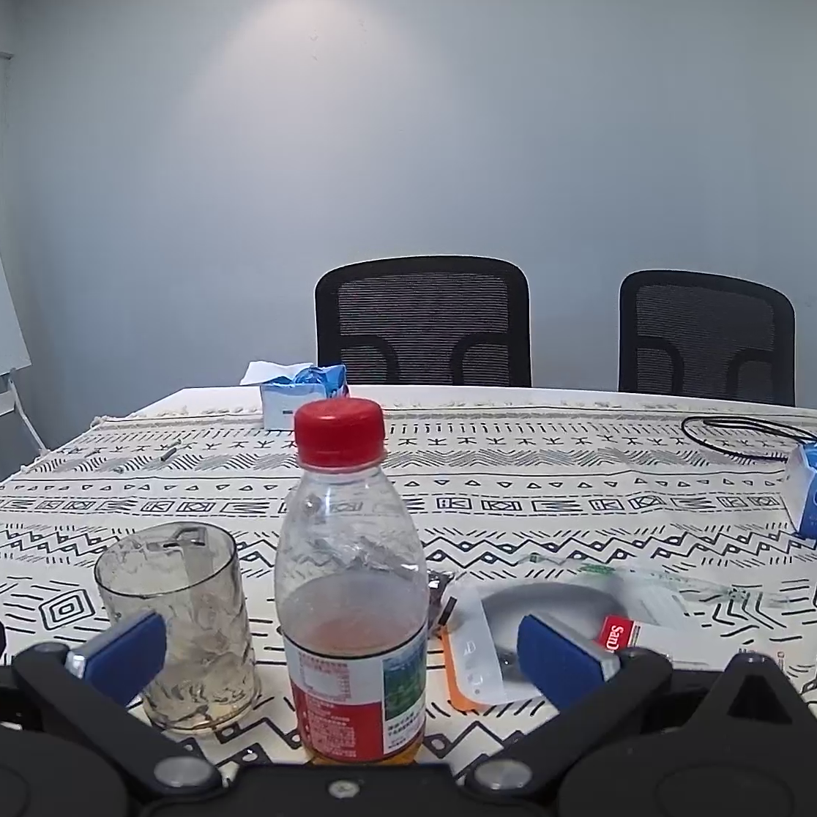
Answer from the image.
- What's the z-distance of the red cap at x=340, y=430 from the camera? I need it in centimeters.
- approx. 19.1 centimeters
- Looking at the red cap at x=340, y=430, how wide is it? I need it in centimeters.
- approx. 3.2 centimeters
